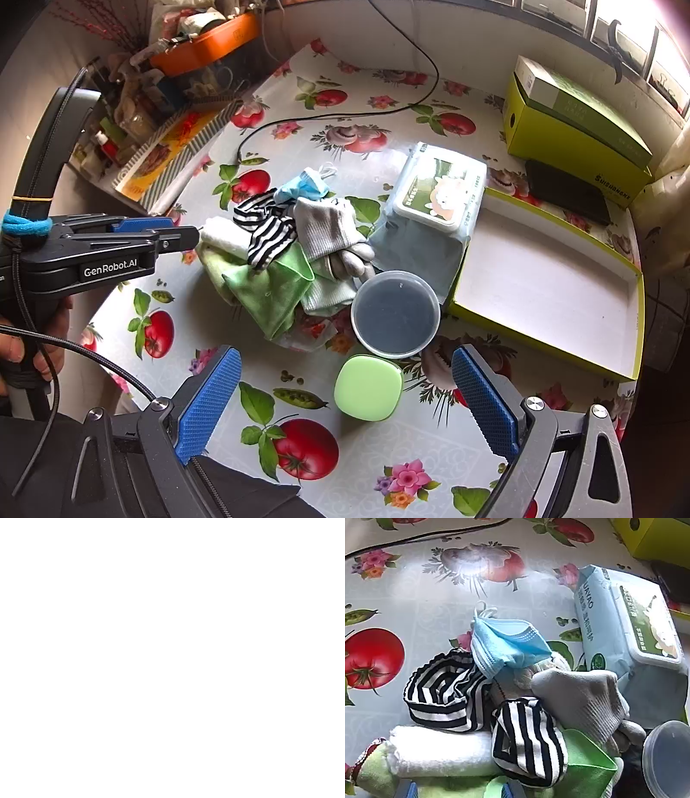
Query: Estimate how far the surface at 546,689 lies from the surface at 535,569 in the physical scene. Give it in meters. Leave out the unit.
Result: 0.205
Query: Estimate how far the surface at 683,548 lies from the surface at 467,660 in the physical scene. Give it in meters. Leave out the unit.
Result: 0.412
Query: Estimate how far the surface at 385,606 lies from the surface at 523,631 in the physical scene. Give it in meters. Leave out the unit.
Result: 0.164
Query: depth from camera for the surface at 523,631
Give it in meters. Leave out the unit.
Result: 0.221
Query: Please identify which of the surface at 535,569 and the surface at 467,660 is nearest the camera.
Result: surface at 467,660
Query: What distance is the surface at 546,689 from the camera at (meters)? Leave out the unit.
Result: 0.207
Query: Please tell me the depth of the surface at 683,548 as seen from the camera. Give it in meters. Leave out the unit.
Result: 0.418
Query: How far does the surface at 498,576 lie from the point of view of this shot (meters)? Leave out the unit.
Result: 0.344
